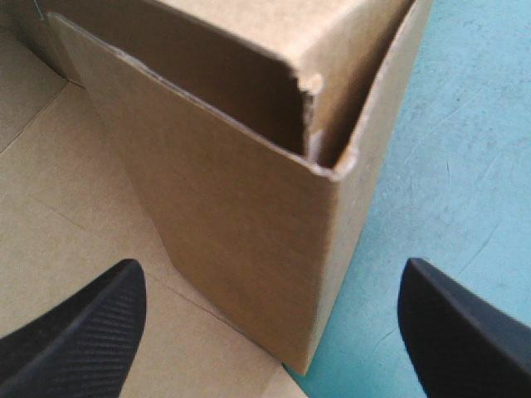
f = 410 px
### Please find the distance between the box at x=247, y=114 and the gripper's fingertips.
55 millimeters

